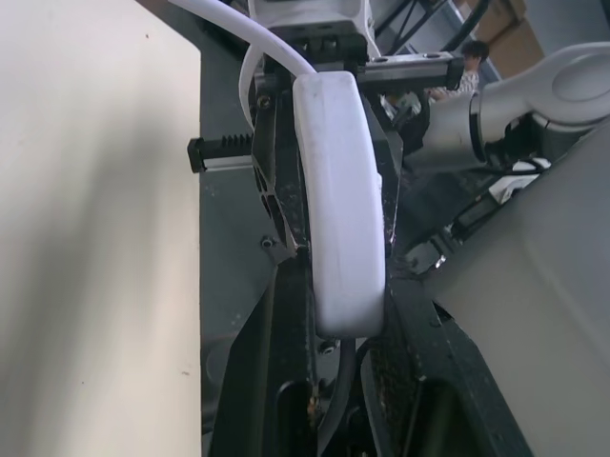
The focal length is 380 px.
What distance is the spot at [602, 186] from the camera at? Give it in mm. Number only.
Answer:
228
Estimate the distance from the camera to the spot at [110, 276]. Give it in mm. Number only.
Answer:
228
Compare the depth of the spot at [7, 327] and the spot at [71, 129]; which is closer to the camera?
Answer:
spot at [7, 327]
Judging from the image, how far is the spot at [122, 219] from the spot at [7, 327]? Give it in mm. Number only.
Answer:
102
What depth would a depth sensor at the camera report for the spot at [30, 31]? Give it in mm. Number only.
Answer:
295
